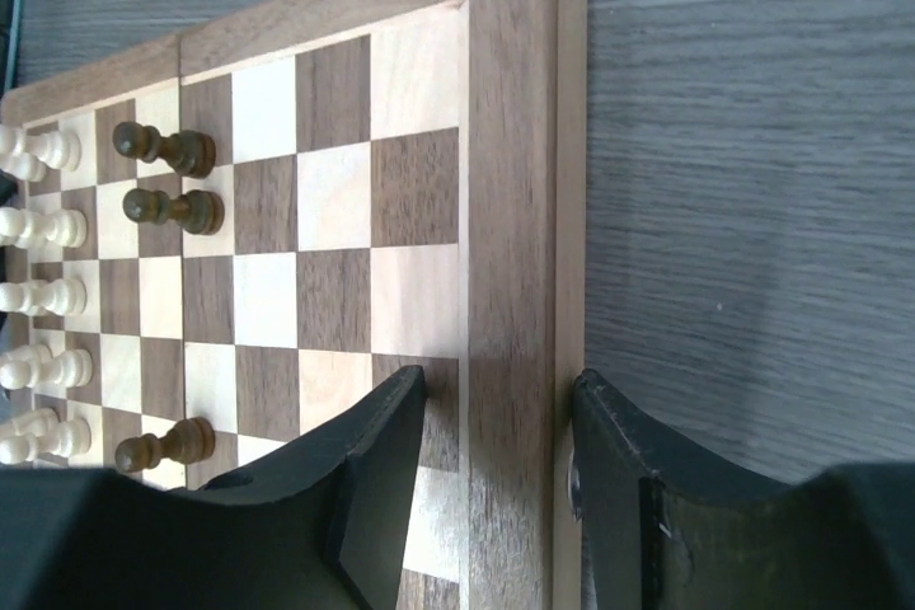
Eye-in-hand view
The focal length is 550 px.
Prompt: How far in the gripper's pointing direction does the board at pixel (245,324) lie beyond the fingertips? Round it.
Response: Around 3 centimetres

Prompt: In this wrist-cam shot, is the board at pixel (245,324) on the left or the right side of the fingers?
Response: Left

